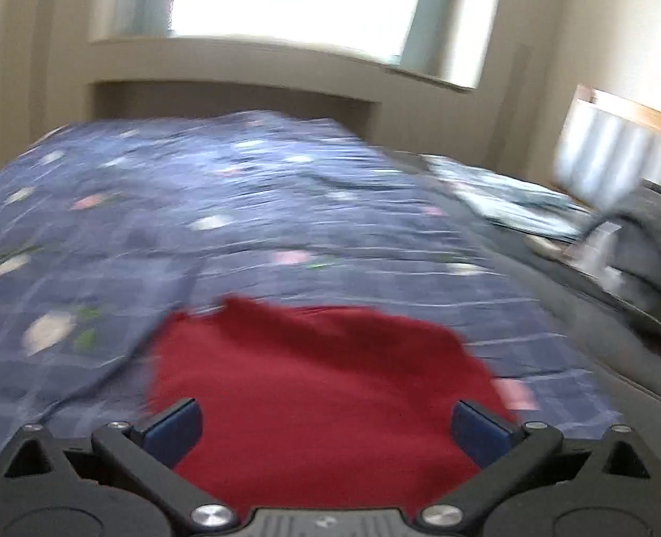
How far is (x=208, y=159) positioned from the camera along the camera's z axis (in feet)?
2.722

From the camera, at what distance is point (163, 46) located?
1436 mm

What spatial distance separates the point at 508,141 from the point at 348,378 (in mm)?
2174

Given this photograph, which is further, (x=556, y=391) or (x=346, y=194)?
(x=346, y=194)

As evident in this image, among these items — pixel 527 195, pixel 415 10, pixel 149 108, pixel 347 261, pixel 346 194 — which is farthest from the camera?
pixel 415 10

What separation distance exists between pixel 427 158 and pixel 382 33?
4.303 feet

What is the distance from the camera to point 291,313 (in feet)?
1.056

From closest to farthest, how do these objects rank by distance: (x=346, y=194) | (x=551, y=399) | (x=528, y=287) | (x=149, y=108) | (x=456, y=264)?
(x=551, y=399) → (x=456, y=264) → (x=528, y=287) → (x=346, y=194) → (x=149, y=108)

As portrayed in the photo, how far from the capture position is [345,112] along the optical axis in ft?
6.181

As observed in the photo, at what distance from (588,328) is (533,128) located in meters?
1.896

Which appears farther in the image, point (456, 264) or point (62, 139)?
point (62, 139)

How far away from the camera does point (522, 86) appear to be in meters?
1.856

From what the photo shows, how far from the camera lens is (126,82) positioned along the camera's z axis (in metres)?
1.617

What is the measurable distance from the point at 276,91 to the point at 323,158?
1069 mm

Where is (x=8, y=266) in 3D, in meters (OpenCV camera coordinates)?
(-0.394, -0.015, 0.361)

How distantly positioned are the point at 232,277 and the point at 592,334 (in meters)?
0.549

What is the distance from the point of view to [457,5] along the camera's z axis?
75.25 inches

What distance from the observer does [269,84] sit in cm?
165.2

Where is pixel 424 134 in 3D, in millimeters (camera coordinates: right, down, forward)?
(483, -703, 1918)

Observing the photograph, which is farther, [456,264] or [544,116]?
[544,116]

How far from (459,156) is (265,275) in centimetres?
187.6

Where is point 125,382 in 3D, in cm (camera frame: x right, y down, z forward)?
(-16.4, 8.7, 27.2)

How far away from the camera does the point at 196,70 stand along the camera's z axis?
1535 millimetres
